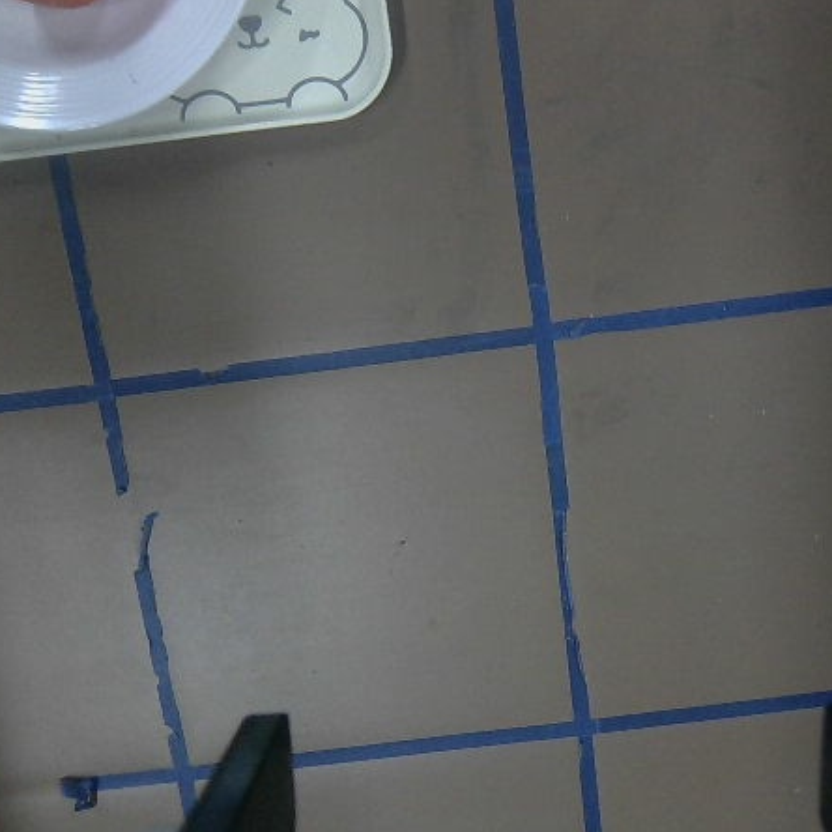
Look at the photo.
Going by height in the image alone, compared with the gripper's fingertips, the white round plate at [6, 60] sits higher.
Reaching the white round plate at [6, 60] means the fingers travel 10.1 in left, 8.4 in up and 11.8 in forward.
